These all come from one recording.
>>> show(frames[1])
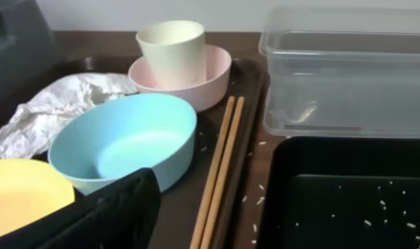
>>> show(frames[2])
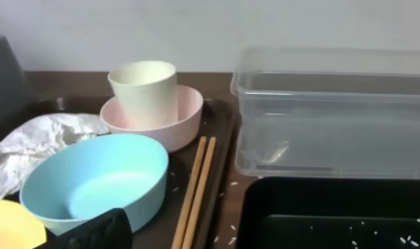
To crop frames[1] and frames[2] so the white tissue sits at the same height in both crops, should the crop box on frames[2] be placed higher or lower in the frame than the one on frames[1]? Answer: Lower
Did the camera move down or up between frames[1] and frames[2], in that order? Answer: Up
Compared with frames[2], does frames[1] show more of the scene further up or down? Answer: Down
